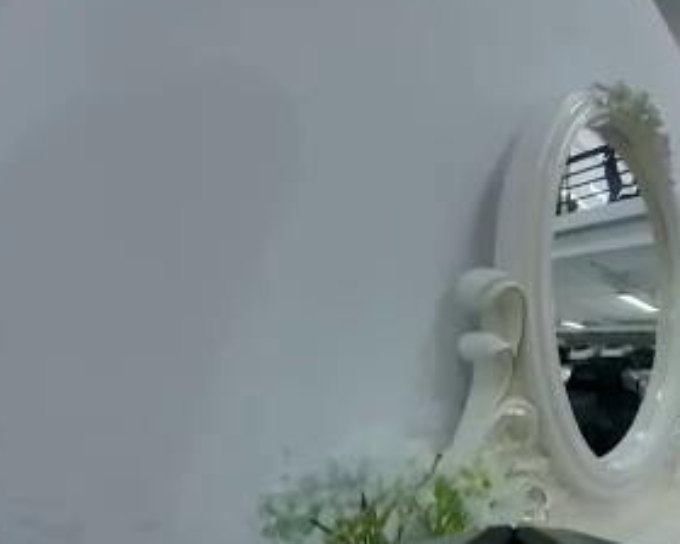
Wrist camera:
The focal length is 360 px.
By my estimate, the spot at pixel (397, 263) is 15.2 inches from the camera.
Along the camera's viewing axis, the spot at pixel (355, 353) is 14.1 inches out.
The photo places the spot at pixel (676, 64) at a depth of 31.8 inches.
In this image, the depth of the spot at pixel (333, 380) is roughly 13.6 inches.
